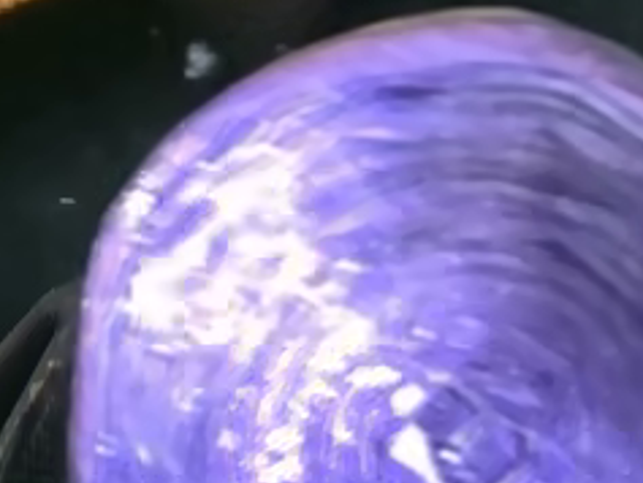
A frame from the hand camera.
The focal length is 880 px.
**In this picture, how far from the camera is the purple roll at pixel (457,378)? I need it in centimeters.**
6.2 cm

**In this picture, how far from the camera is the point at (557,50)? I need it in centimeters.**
6.3 cm

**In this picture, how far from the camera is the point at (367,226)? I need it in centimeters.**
6.1 cm

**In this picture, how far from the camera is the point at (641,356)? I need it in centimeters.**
6.1 cm

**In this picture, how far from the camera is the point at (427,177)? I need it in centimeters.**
6.1 cm

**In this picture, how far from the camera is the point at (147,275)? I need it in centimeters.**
6.4 cm

